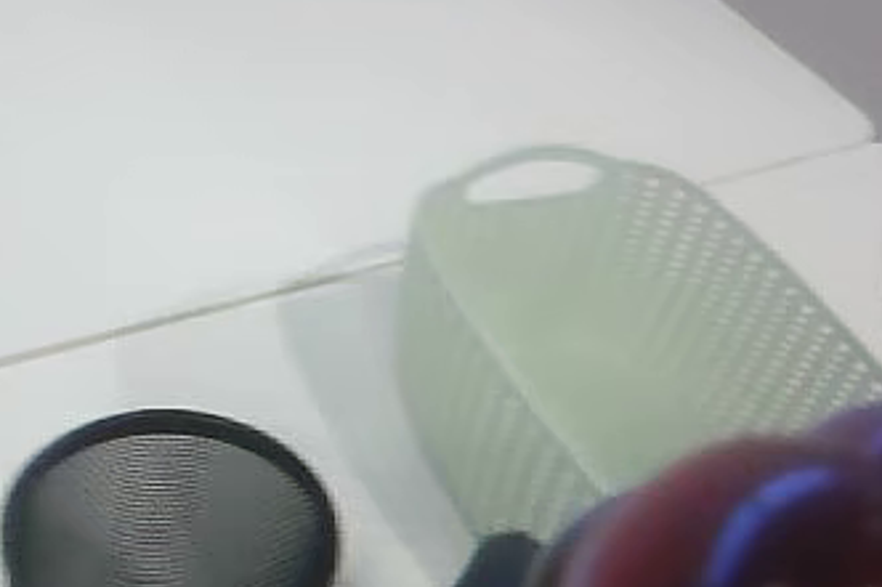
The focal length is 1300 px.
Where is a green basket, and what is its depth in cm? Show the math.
Position in the image: (596, 328)
Edge pixels: (405, 396), (766, 247)
Size in pixels = √((766 − 405)² + (396 − 247)²) = 391 px
Actual size ≈ 16.4 cm
Distance = focal length × actual size / size in pixels = 1300 × 16.4 / 391 = 54.5 cm
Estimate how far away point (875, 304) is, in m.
0.720
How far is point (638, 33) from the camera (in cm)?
87.7
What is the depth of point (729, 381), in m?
0.571
